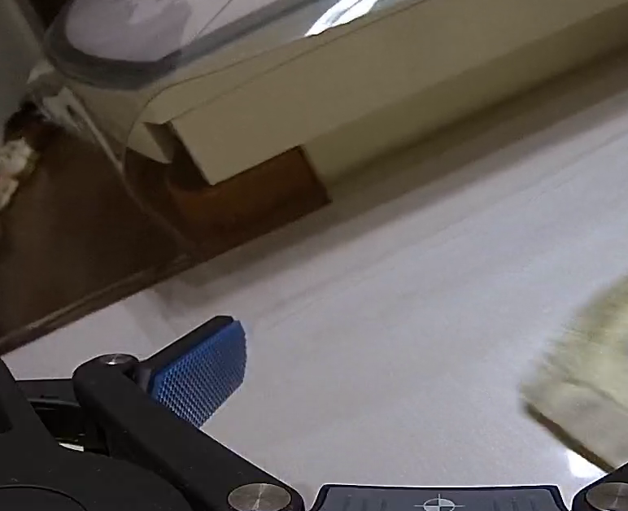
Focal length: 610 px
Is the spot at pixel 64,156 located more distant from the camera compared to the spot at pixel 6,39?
No.
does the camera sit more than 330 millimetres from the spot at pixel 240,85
No.
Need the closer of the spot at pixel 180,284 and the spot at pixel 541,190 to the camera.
The spot at pixel 541,190, it seems.
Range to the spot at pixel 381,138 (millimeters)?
The spot at pixel 381,138 sits about 294 millimetres away.
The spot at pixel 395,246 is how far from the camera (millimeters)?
Close to 252 millimetres.
